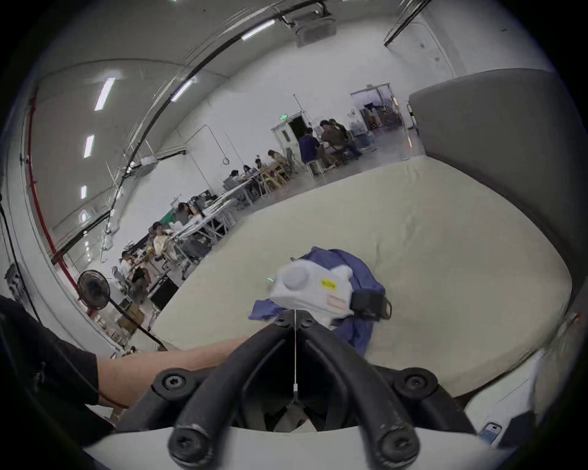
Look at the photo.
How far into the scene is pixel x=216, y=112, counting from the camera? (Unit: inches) roughly 240.4 in
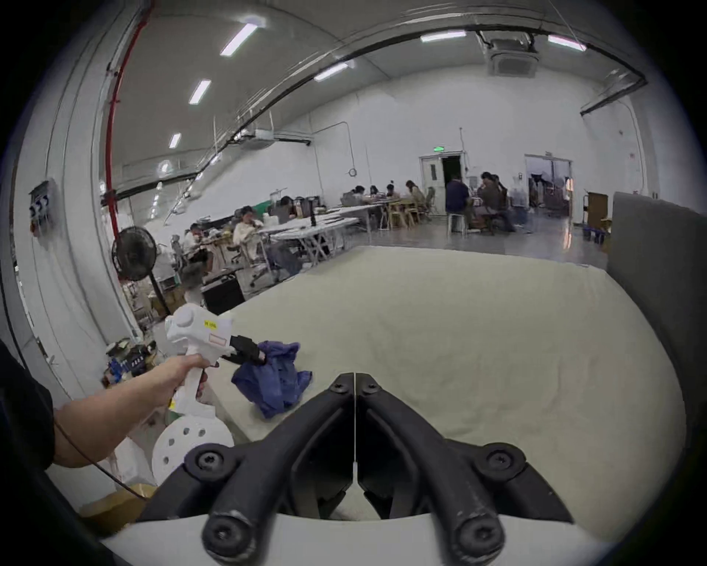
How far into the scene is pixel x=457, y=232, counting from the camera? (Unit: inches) roughly 155.0 in
